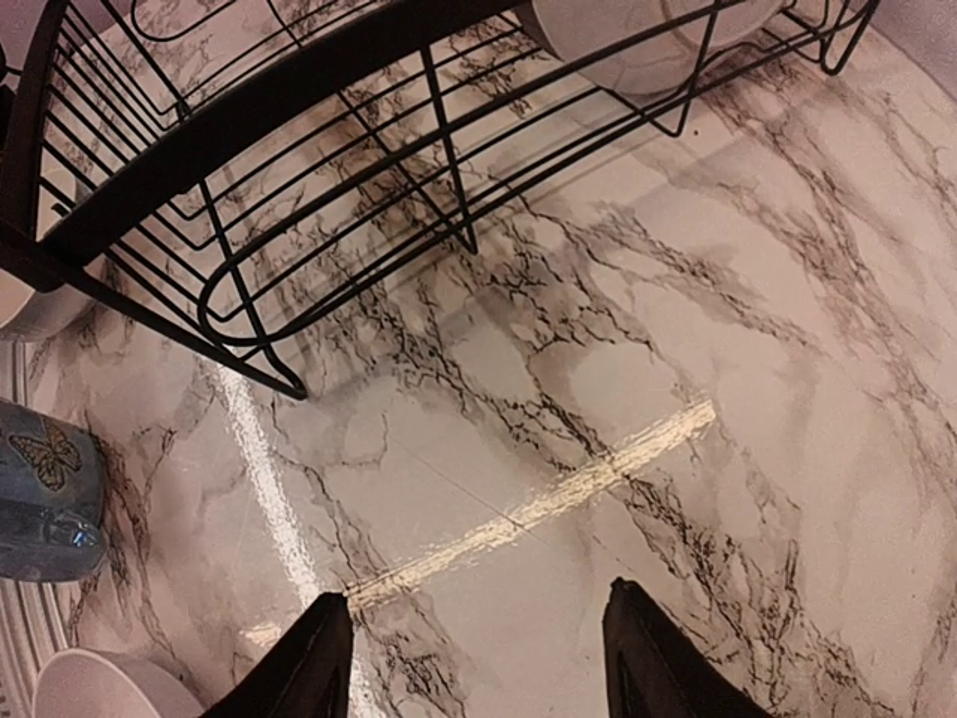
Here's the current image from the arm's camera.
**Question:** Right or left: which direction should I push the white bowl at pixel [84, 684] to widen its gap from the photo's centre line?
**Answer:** Left

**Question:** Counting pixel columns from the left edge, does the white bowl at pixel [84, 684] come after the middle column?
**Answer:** No

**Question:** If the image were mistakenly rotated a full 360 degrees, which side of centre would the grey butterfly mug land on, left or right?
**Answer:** Left

